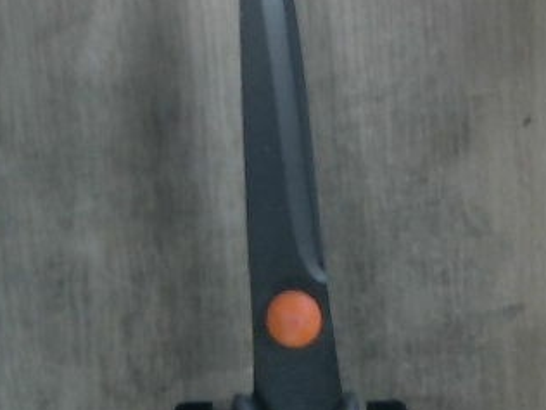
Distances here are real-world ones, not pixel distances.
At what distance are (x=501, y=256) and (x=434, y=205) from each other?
0.020 meters

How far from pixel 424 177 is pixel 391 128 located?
0.043 ft

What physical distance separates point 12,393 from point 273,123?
0.251 ft

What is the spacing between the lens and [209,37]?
161 mm

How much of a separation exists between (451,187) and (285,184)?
0.165 feet

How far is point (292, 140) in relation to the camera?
0.470 ft

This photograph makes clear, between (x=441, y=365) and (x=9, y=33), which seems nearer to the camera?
(x=9, y=33)

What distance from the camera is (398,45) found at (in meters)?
0.170

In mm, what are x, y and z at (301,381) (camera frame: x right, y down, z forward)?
(5, 32, 149)

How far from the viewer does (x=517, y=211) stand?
18.2 cm

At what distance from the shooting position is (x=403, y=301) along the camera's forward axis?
178mm

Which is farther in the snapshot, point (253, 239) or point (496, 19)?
point (496, 19)

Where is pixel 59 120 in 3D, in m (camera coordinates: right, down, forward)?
(-0.042, -0.017, 0.156)

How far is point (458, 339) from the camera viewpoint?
0.600 feet

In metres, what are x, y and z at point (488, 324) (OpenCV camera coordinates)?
(0.048, 0.026, 0.184)

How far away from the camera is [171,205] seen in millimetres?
163

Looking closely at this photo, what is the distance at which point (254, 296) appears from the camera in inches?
5.78

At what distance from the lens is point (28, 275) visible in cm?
15.9

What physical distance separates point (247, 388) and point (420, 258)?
0.153ft

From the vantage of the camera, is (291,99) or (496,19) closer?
(291,99)

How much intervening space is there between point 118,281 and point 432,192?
7.0 cm
